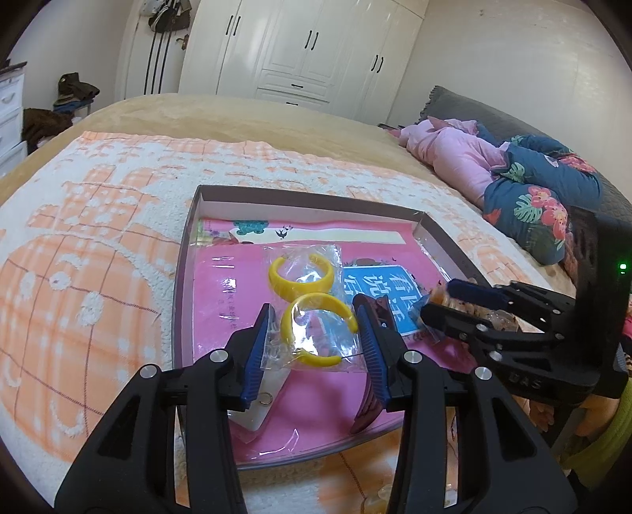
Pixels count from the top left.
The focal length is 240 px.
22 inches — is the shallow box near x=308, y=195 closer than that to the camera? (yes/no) Yes
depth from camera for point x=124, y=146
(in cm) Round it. 31 centimetres
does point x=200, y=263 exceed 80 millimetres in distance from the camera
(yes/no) Yes
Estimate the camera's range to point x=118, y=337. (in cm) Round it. 11 centimetres
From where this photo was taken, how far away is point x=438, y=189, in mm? 639 millimetres
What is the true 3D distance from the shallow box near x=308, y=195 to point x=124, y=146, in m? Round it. 0.37 metres
